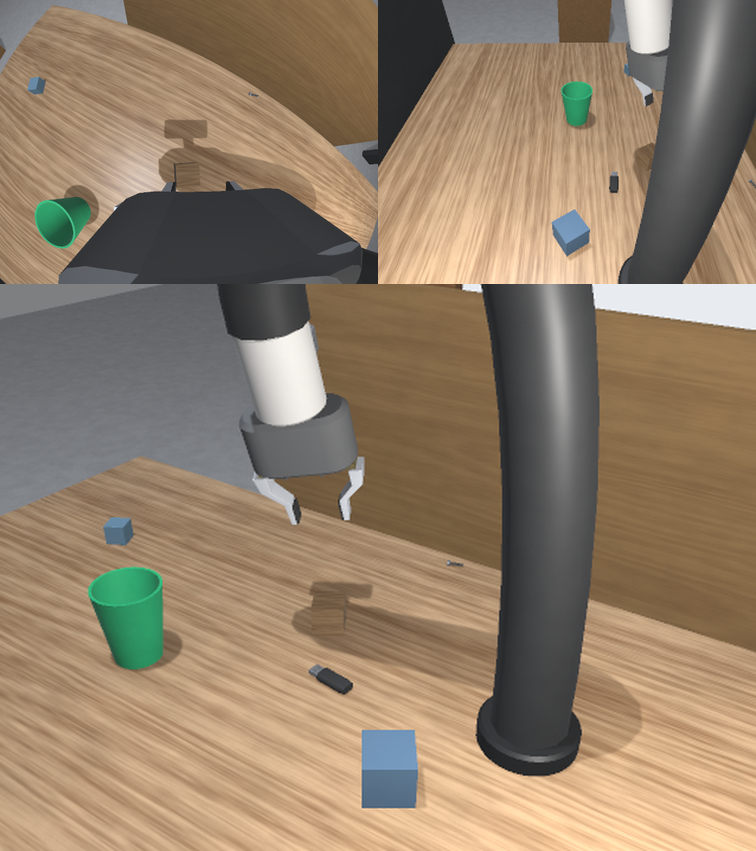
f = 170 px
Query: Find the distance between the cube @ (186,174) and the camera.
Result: The distance from the camera to the cube @ (186,174) is 9.6 inches.
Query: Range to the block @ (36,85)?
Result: The distance from the camera to the block @ (36,85) is 8.7 inches.
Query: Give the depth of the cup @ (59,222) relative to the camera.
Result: Looking through the camera, the cup @ (59,222) is about 7.9 inches away.
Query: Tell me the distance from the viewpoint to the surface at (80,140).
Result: The distance from the camera to the surface at (80,140) is 10.0 inches.
